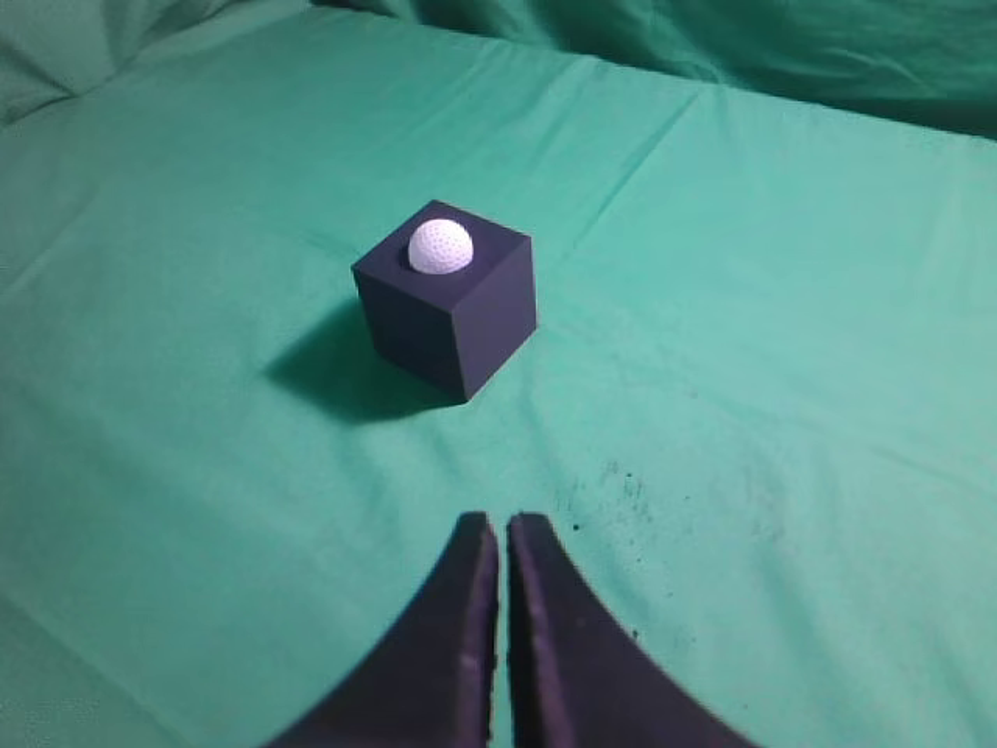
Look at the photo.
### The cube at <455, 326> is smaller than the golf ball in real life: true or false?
false

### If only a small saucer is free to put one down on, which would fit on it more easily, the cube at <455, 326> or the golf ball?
the golf ball

